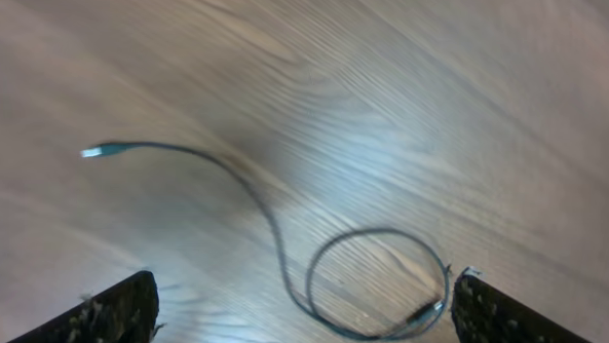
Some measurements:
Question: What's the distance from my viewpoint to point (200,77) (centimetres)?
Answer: 35.8 centimetres

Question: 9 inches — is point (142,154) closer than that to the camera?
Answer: no

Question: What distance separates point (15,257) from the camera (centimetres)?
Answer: 35.5 centimetres

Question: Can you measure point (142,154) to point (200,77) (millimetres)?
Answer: 104 millimetres

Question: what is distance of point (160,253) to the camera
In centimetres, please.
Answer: 36.8 centimetres

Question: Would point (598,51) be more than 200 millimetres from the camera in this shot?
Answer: yes

